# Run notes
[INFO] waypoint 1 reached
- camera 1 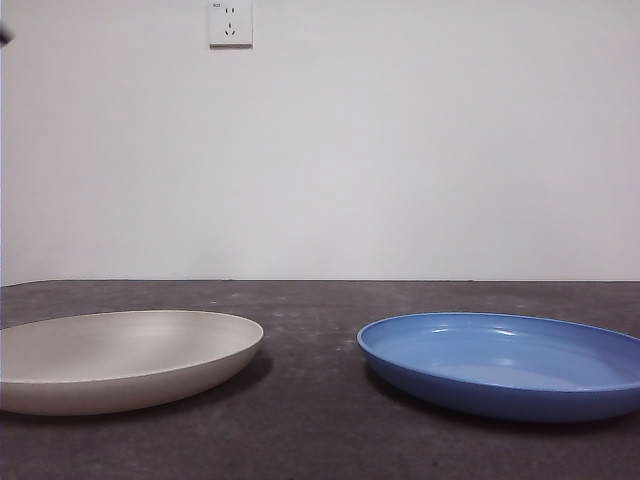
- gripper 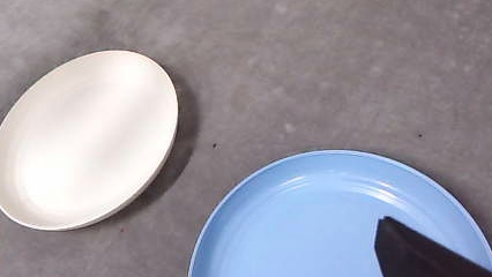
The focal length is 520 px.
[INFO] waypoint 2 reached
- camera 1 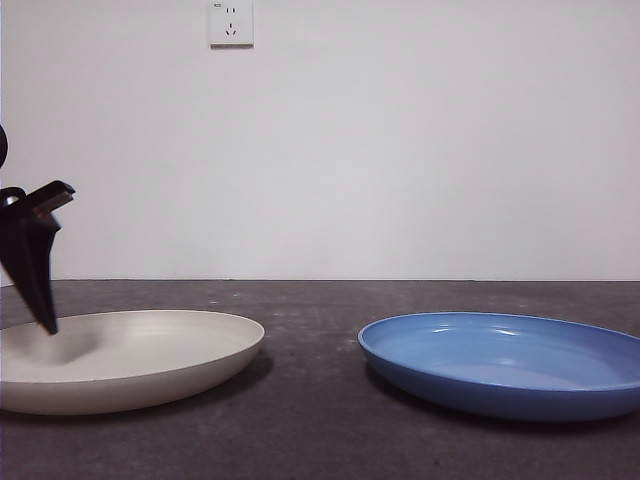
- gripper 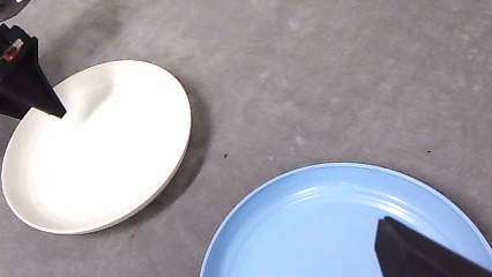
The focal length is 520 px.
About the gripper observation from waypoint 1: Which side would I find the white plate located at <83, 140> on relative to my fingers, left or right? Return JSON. {"answer": "left"}
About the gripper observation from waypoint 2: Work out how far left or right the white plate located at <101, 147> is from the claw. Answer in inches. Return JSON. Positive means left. {"left_in": 3.3}
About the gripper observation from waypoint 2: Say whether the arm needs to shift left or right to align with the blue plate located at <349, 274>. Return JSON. {"answer": "right"}
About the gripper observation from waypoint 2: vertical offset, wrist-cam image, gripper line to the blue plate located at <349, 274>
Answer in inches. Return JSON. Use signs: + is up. {"up_in": -6.7}
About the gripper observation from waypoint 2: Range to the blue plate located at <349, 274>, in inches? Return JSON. {"answer_in": 14.6}
